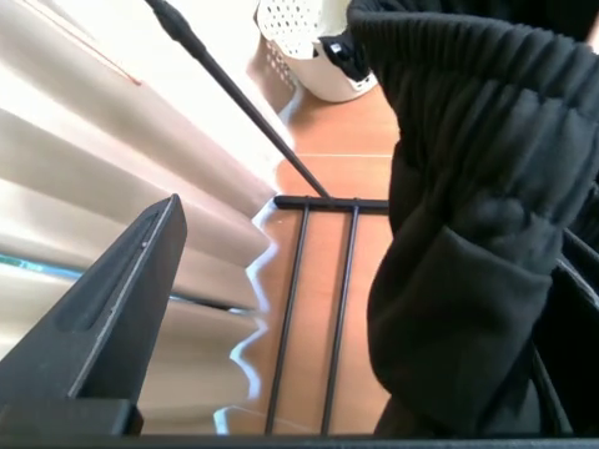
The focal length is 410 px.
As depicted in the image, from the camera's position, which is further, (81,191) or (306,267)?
(306,267)

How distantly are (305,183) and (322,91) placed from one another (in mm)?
310

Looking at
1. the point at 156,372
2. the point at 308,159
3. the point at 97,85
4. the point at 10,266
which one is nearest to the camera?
the point at 10,266

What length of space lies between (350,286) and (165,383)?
1.833 ft

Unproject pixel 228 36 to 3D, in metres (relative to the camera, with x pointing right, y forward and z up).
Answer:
(-0.184, 1.063, 0.490)

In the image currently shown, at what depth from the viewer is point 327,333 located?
119.2 cm

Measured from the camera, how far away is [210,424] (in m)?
1.150

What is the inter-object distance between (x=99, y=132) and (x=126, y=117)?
0.061 meters

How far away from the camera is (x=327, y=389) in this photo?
1141 mm

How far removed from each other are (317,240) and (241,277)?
0.861 ft

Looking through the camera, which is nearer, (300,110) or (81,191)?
(81,191)

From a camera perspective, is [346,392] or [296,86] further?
[296,86]

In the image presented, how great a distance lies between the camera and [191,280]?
98.4 centimetres

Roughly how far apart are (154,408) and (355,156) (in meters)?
0.902

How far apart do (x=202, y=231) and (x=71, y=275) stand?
383 mm

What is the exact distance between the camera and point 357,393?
1.109 m

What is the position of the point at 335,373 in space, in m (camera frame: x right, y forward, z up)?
(0.101, 1.146, -0.422)

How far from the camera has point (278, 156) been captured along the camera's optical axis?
141.4cm

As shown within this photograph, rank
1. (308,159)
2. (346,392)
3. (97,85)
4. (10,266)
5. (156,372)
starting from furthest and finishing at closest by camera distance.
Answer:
1. (308,159)
2. (346,392)
3. (156,372)
4. (97,85)
5. (10,266)

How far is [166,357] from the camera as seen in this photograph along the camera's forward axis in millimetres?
996

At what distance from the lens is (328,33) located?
1444 mm

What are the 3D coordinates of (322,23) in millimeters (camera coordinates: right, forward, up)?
(82, 1442, 717)

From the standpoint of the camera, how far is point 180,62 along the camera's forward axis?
36.62 inches
